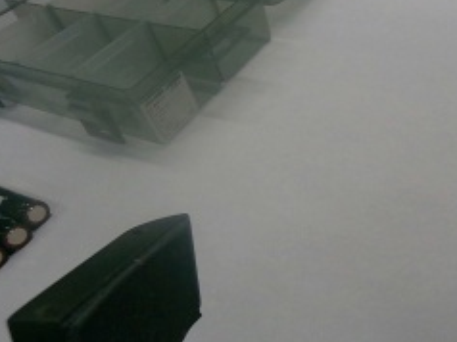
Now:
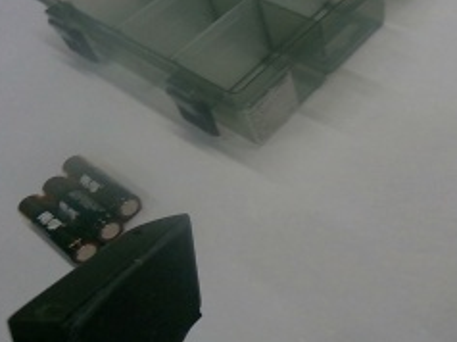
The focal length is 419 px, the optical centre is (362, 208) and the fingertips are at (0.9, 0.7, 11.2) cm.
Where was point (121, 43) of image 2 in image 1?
[21, 74]
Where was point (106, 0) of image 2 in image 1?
[6, 47]
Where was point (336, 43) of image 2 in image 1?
[226, 49]
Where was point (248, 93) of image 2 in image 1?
[142, 89]
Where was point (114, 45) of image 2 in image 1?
[15, 81]
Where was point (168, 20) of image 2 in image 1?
[66, 54]
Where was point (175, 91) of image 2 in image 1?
[75, 104]
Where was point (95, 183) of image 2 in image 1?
out of view
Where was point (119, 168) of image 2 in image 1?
[25, 186]
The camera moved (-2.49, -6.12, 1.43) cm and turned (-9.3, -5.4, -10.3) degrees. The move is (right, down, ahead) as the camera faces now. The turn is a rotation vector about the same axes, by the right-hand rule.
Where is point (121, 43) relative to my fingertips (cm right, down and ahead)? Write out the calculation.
Same point in image 1: (21, 74)
Lens distortion: small
Without the rotation = (21, 74) rotated by (9.3, 5.4, 10.3) degrees = (94, -51)
Shift in y = -51 - 43 = -94 px
Pixels from centre = -51 - 208 = -259 px
Depth = (focal length * move down - pixels from centre * move ahead) / shift = (419 * (-6.12) - (-259) * 1.43) / (-94) = (-2564.28 - (-370.37)) / (-94) = -2193.91 / (-94) = 23.3 cm
Right of the camera ≈ -13.5 cm
Down from the camera ≈ -9.3 cm
Offset = (right, down, depth) - fingertips = (-13.5, -9.3, 23.3) - (0.9, 0.7, 11.2) = (-14.4, -10.0, 12.1) cm
Would the fingertips close on that exact spot? no
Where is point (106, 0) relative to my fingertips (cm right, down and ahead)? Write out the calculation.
Same point in image 1: (6, 47)
Lens distortion: small
Without the rotation = (6, 47) rotated by (9.3, 5.4, 10.3) degrees = (81, -83)
Shift in y = -83 - 0 = -83 px
Pixels from centre = -83 - 208 = -291 px
Depth = (focal length * move down - pixels from centre * move ahead) / shift = (419 * (-6.12) - (-291) * 1.43) / (-83) = (-2564.28 - (-416.13)) / (-83) = -2148.15 / (-83) = 25.9 cm
Right of the camera ≈ -16.0 cm
Down from the camera ≈ -13.1 cm
Offset = (right, down, depth) - fingertips = (-16.0, -13.1, 25.9) - (0.9, 0.7, 11.2) = (-16.9, -13.8, 14.7) cm
Would the fingertips close on that exact spot? no
